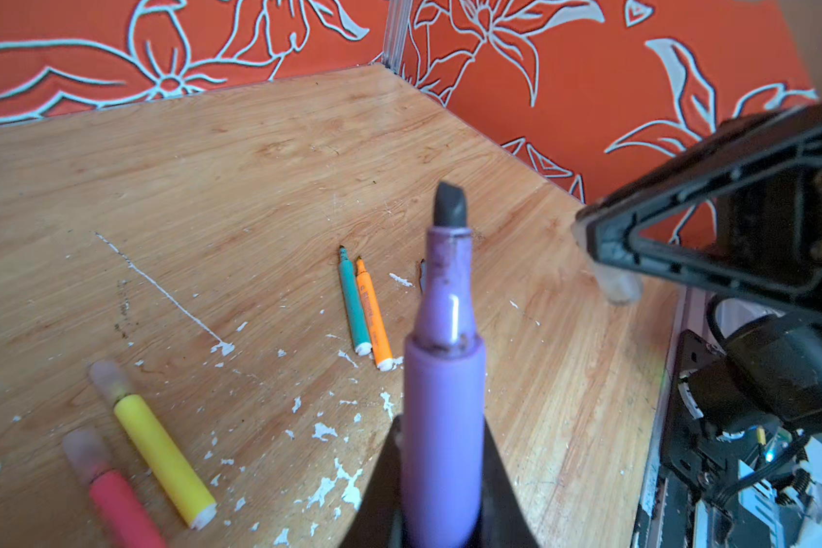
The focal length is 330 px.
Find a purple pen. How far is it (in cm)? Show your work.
Pixel: (444, 348)
Opposite edges: (405, 364), (484, 366)
Span in pixels = sqrt((484 - 405)^2 + (366 - 364)^2) = 79 px
Physical span: about 1.4 cm
Distance = focal length * physical span / span in pixels = 330 * 1.4 / 79 = 5.8 cm
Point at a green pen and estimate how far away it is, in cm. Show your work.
Pixel: (347, 271)
Opposite edges: (341, 245), (364, 355)
Span in pixels = sqrt((364 - 341)^2 + (355 - 245)^2) = 112 px
Physical span: about 12.1 cm
Distance = focal length * physical span / span in pixels = 330 * 12.1 / 112 = 35.7 cm
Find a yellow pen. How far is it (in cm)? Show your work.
Pixel: (191, 498)
Opposite edges: (97, 362), (208, 523)
Span in pixels = sqrt((208 - 97)^2 + (523 - 362)^2) = 196 px
Physical span: about 13.5 cm
Distance = focal length * physical span / span in pixels = 330 * 13.5 / 196 = 22.7 cm
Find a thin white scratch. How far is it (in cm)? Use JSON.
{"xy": [224, 346], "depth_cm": 27.9}
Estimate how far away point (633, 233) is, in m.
0.121
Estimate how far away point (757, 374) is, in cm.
29.5
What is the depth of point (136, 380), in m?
0.247
